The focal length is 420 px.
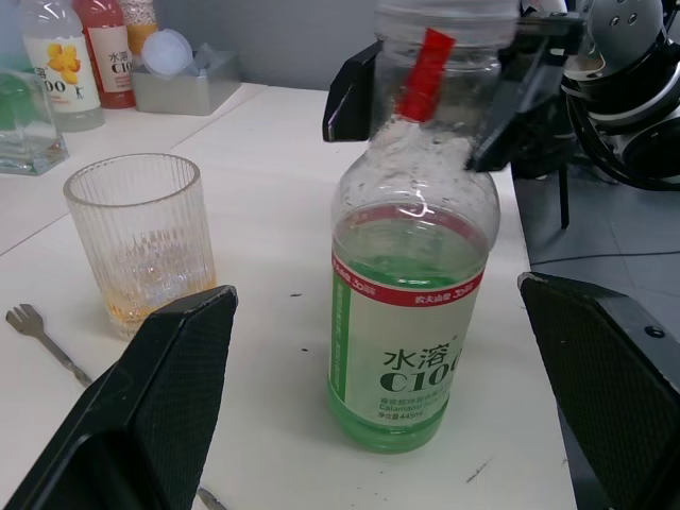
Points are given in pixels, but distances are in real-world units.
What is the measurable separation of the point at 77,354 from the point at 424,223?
0.717 feet

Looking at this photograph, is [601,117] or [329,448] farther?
[601,117]

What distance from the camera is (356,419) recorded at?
19.3 cm

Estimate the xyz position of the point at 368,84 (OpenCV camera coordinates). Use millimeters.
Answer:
(11, -64, 158)

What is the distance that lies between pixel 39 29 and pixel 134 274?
41.4 centimetres

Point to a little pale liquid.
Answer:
[143, 296]

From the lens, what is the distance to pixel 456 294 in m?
0.15

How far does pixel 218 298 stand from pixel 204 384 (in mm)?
19

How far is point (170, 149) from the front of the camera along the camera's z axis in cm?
48.8

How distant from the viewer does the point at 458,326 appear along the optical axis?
166 millimetres

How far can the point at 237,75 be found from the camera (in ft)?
2.32

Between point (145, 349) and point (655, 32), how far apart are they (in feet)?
0.97

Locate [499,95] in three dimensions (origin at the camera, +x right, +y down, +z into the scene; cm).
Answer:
(4.8, -4.8, 12.5)

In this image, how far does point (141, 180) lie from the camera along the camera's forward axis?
248mm

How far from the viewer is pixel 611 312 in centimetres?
7.1

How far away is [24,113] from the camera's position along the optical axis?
394 mm

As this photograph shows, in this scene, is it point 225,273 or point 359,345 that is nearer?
point 359,345

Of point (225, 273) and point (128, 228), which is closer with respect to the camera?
point (128, 228)
